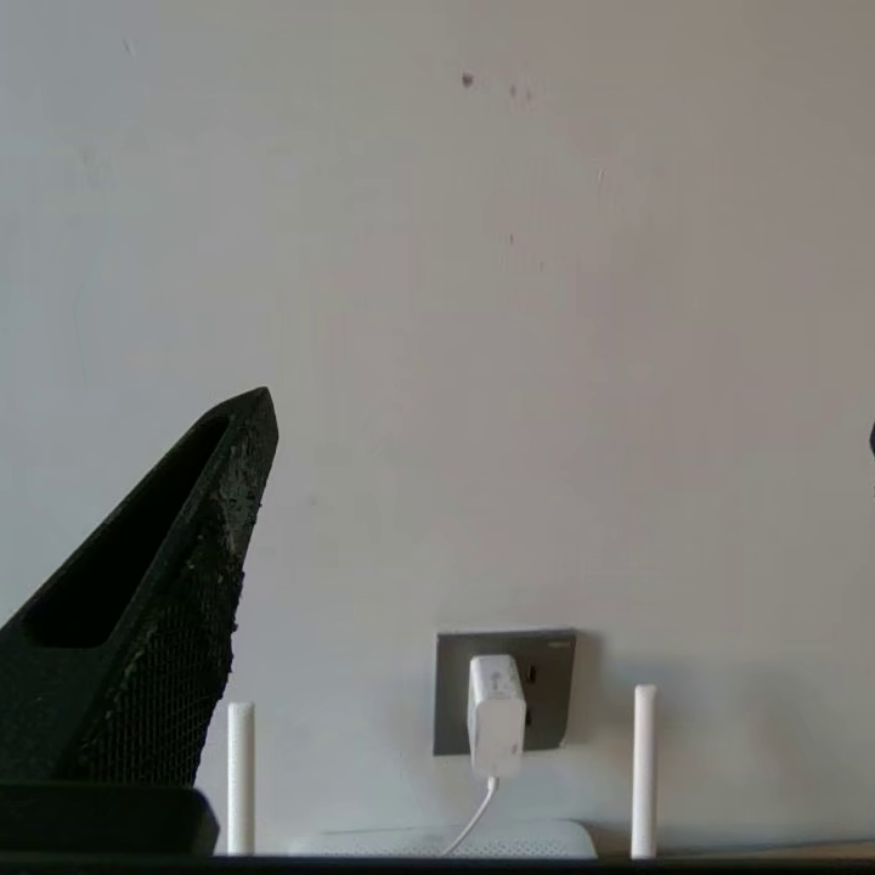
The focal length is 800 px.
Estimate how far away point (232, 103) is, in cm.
38.6
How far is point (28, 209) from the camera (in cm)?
39.2
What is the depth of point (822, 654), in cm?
51.7
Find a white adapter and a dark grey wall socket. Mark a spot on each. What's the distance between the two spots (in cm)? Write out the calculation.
White adapter: at (495, 703), depth ≈ 48.1 cm
Dark grey wall socket: at (538, 648), depth ≈ 49.6 cm
Gap in the image plane ≈ 4.0 cm
Depth gap = 49.6 − 48.1 = 1.5 cm
Distance = √(gap in the image plane² + depth gap²) = √(4.0² + 1.5²) = 4.3 cm
